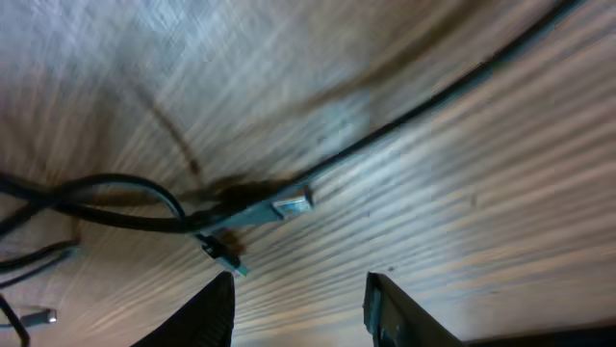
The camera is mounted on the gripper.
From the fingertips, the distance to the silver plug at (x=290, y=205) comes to 33 millimeters.
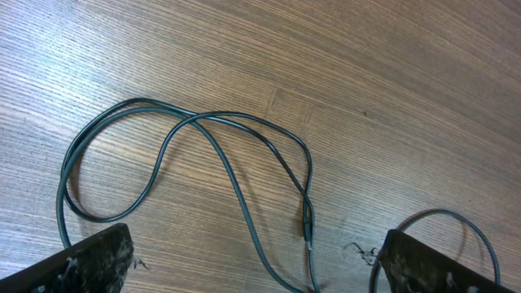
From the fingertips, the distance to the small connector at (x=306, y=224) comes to 152 millimeters.
